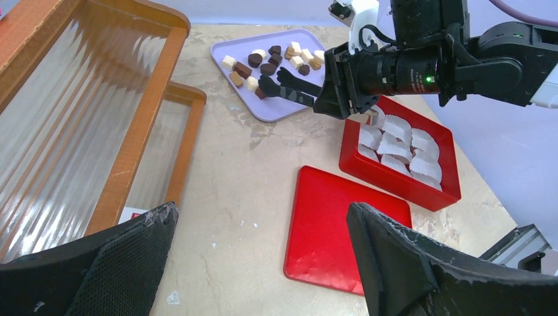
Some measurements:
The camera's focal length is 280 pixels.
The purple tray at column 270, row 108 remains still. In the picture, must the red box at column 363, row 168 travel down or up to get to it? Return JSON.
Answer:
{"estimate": "up"}
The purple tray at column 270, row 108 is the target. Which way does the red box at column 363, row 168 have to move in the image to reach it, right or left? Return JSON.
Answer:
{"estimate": "left"}
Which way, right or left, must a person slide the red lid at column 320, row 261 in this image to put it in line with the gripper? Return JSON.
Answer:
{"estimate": "left"}
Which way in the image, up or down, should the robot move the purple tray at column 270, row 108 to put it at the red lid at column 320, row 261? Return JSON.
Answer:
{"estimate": "down"}
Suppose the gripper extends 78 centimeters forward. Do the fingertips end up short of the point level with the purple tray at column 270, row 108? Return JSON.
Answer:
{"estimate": false}
